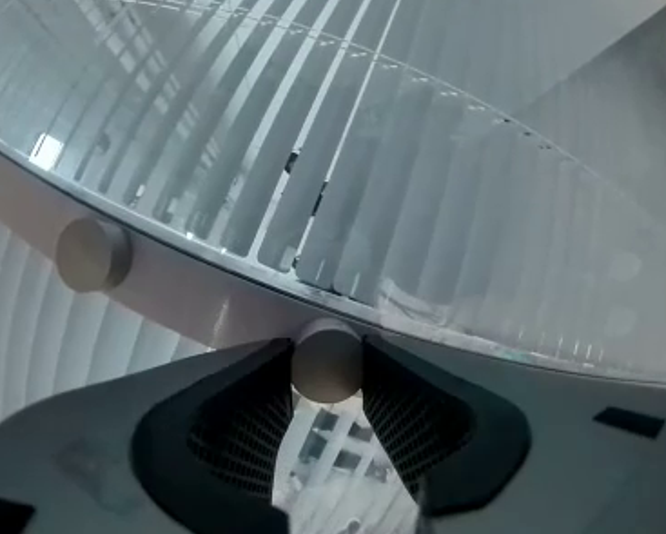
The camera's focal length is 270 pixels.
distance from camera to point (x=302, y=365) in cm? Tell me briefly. Estimated at 10.2 cm.
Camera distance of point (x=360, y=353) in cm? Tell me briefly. Around 10.3 cm.
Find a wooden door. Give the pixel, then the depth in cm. There isn't a wooden door in this view.
